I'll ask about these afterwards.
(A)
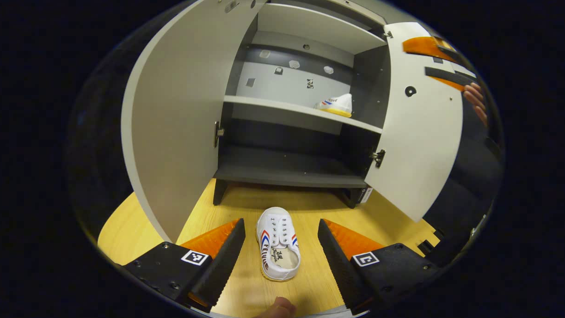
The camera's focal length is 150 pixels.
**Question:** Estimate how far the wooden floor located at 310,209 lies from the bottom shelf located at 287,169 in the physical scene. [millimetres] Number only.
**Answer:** 163

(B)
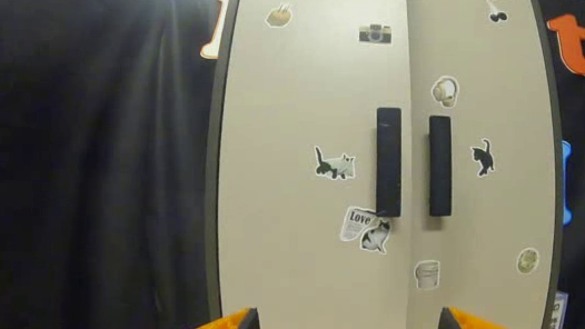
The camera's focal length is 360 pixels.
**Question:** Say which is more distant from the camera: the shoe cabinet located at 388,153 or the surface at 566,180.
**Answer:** surface at 566,180

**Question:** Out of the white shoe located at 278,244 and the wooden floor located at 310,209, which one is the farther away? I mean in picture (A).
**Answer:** wooden floor

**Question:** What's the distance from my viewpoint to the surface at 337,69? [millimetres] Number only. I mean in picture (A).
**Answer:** 531

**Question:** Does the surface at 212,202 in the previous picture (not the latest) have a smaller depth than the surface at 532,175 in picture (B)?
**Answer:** Yes

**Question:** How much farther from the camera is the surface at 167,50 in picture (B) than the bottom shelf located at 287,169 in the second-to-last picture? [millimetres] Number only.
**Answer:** 694

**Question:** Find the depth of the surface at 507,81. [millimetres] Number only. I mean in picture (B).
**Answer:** 469

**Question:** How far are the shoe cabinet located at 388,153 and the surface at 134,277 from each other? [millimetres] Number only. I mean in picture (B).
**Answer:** 887

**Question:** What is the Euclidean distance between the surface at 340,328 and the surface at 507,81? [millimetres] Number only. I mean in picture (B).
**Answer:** 481

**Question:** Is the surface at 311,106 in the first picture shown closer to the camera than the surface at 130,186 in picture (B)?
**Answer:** Yes

